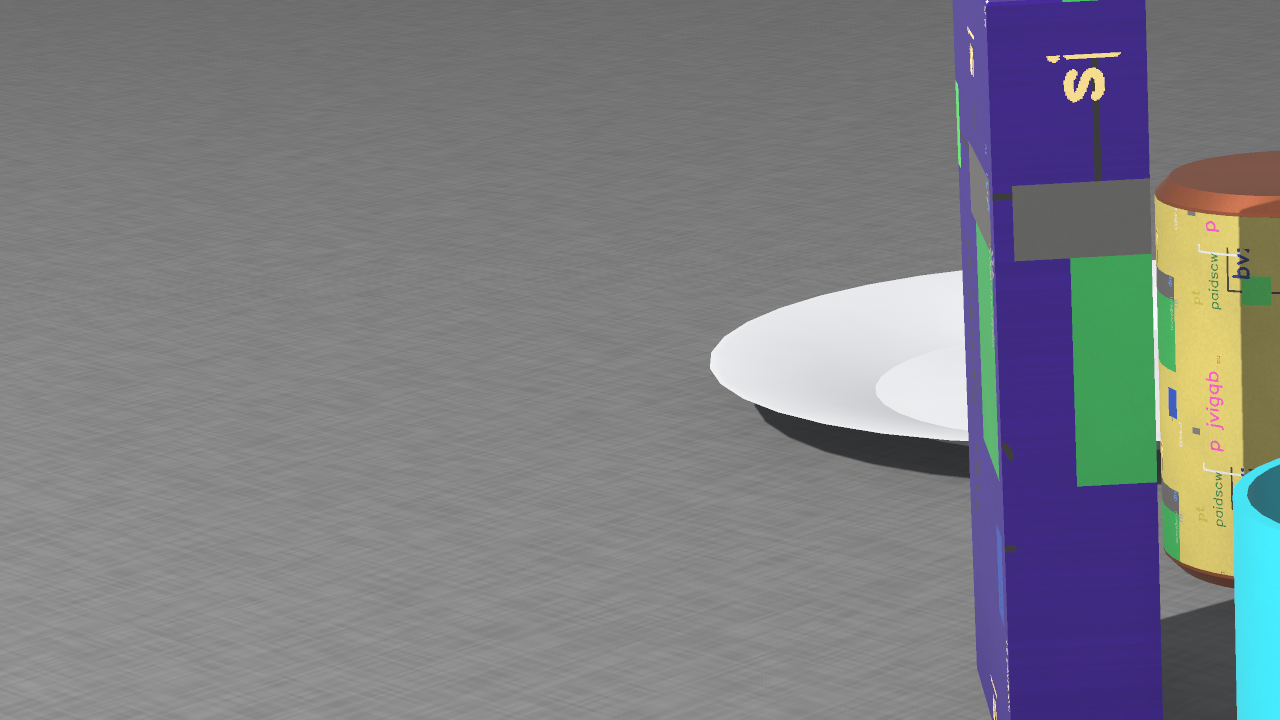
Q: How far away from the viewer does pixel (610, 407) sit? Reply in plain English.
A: The picture puts pixel (610, 407) at a depth of 124.7 centimeters.
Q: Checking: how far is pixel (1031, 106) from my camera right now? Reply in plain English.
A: Pixel (1031, 106) lies at roughly 82.5 centimeters from the camera.
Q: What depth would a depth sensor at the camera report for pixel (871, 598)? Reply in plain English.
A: The camera is separated from pixel (871, 598) by 102.0 centimeters.
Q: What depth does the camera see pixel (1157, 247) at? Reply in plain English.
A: Seen from the camera, pixel (1157, 247) lies at a depth of 101.3 centimeters.
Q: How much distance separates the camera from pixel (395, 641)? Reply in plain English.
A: Pixel (395, 641) sits 100.7 centimeters from the camera.
